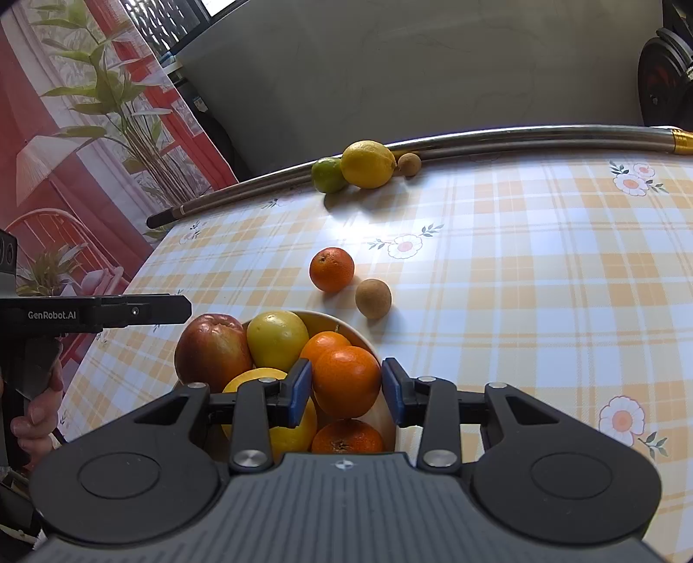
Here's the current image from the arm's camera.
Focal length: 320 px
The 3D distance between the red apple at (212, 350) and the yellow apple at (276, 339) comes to 4 cm.
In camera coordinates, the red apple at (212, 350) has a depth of 19 cm.
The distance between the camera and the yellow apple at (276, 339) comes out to 21 cm.
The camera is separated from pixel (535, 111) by 101 cm.
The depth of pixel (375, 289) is 23 cm.
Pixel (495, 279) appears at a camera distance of 22 cm.
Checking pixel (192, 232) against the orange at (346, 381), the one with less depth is the orange at (346, 381).
